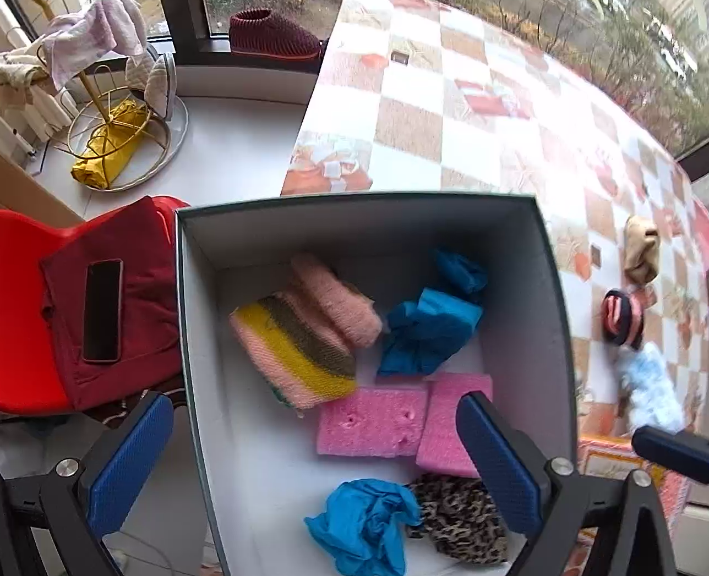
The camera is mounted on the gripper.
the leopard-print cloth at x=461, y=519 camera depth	0.190 m
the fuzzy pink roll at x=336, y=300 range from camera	0.184 m
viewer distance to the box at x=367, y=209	0.171 m
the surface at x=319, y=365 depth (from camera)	0.187 m
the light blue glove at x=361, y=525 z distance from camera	0.172 m
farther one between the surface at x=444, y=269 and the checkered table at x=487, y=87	the checkered table at x=487, y=87
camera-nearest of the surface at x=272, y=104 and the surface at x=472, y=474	the surface at x=472, y=474
